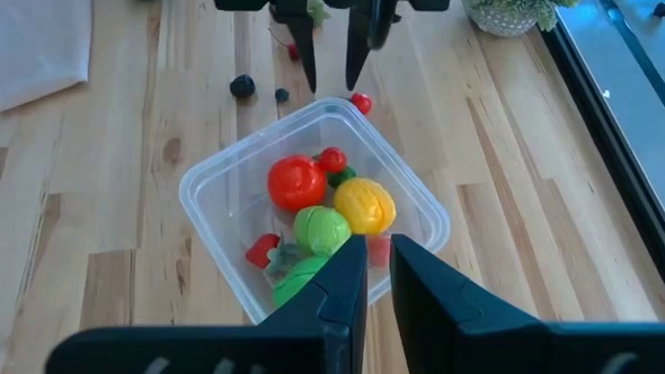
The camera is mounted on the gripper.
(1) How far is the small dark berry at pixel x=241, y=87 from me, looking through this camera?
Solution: 404 millimetres or so.
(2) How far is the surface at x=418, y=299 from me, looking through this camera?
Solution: 75 millimetres or so.
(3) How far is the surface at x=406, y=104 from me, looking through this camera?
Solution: 422 millimetres or so.
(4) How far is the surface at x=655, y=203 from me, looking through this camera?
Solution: 367 millimetres or so.
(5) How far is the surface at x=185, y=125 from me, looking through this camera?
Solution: 388 millimetres or so.
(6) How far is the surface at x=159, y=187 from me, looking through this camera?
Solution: 358 millimetres or so.
